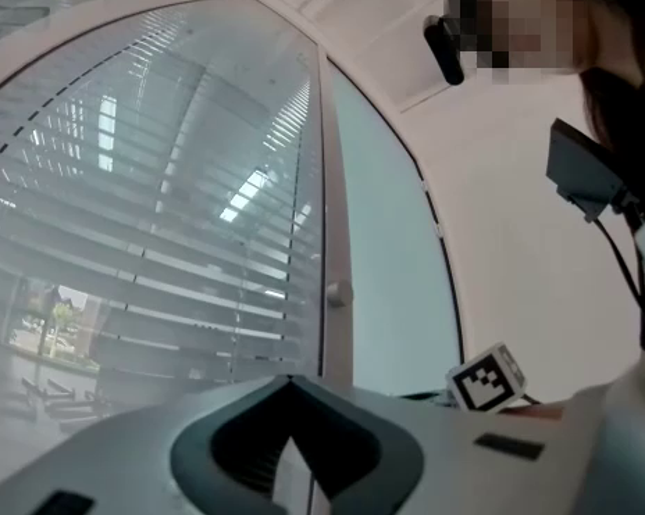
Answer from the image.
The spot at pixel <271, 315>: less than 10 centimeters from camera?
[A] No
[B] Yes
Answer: [A] No
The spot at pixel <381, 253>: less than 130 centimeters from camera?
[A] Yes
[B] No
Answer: [A] Yes
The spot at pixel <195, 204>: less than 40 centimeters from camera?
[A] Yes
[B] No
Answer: [A] Yes
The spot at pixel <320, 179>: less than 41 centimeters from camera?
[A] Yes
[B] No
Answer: [A] Yes
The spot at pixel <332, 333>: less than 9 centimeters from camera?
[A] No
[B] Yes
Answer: [A] No
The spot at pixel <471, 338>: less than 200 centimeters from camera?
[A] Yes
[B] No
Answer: [A] Yes
